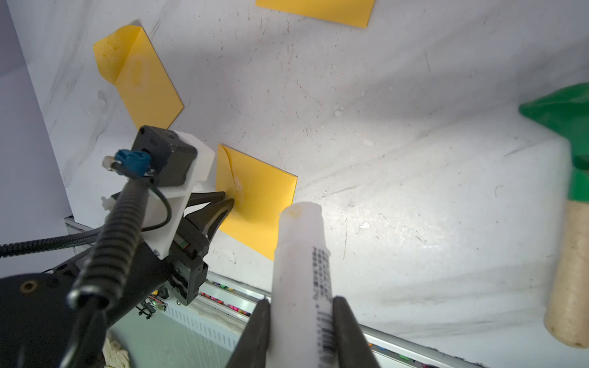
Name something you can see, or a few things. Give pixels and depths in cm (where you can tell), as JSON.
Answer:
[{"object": "envelope", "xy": [260, 195], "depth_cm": 26.6}, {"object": "glue stick", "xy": [301, 264], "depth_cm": 8.8}, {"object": "wooden handle", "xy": [580, 230]}]

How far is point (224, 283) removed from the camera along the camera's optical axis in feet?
1.124

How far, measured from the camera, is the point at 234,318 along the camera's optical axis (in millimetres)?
355

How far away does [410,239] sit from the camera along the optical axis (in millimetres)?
198

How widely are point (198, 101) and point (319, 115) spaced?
15.9 centimetres

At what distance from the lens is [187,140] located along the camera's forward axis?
17.2 cm

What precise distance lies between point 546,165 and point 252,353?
20.4 cm

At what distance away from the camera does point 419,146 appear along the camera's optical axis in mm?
177

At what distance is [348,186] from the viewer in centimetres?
21.3

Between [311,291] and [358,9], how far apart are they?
193 mm

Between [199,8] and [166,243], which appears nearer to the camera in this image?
[166,243]

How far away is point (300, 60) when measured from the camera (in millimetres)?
206

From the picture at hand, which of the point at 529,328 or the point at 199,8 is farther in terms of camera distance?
the point at 199,8

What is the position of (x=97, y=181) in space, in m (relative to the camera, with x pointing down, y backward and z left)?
(-0.005, -0.458, 0.392)

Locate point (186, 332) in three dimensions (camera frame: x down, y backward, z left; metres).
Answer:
(0.265, -0.436, 0.206)

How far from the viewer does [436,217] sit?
0.603ft

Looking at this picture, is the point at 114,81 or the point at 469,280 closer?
the point at 469,280

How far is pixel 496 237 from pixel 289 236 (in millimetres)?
172
